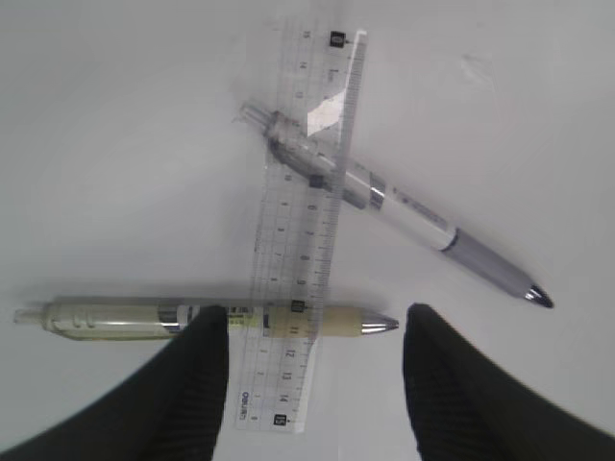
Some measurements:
Operator: The cream pen at column 116, row 315 — depth (metres)? Just the number. It may not be in the frame, in which case answer "not visible".
Robot: 0.182
Operator: Find a whitish ruler and give the pixel. It may not be in the frame, in which case answer "not visible".
Robot: column 303, row 231
Operator: Give a pixel on a grey-grip pen, and its distance along the optical axis in metres. It may not be in the frame, in which case answer "not visible".
Robot: column 413, row 216, 0.180 m
